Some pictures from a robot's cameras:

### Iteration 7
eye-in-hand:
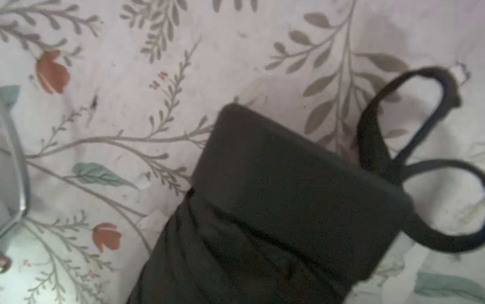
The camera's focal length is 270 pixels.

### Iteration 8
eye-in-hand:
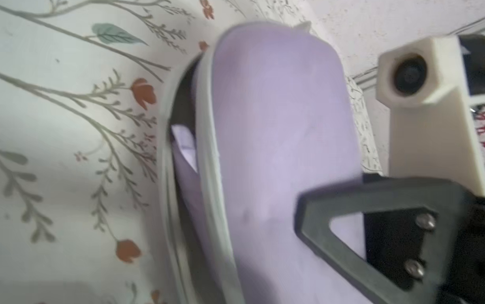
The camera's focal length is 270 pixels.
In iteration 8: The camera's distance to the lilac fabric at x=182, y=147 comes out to 4.2 in.
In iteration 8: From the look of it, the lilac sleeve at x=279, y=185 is 4.2 in from the camera.
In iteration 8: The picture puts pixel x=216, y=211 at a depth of 3.7 in.
